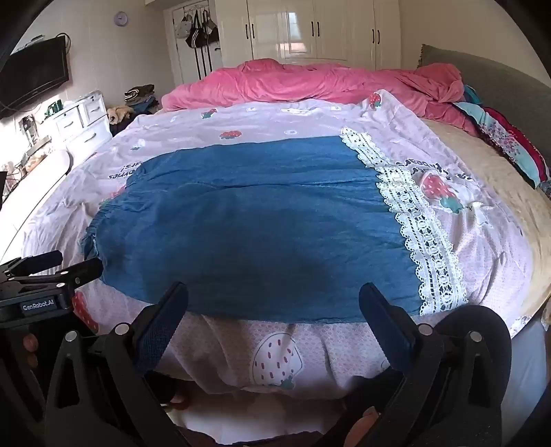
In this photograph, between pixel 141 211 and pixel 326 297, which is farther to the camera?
pixel 141 211

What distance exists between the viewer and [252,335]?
0.17m

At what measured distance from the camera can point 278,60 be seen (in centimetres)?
206.4

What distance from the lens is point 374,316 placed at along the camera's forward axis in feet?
0.29

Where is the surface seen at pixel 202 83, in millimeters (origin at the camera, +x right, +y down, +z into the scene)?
(-315, -633, 736)

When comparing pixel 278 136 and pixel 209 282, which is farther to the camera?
pixel 278 136

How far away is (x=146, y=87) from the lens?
1.66m

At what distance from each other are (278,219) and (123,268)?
0.631 ft

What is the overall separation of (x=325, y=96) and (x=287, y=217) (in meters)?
0.76

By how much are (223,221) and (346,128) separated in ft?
1.36

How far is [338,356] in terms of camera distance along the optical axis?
0.516 ft

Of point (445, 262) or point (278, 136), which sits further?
point (278, 136)

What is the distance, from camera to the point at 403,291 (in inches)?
6.52

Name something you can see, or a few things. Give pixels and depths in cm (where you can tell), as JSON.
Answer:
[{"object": "white wardrobe", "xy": [310, 31]}, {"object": "pink blanket", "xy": [310, 82], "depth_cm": 72.9}, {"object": "white lace hem", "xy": [423, 237]}]

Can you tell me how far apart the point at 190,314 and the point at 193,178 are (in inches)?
8.58

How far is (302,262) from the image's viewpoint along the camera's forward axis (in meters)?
0.20

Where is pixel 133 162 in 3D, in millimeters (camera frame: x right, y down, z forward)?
(-353, -160, 428)

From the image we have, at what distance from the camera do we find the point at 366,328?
162 mm
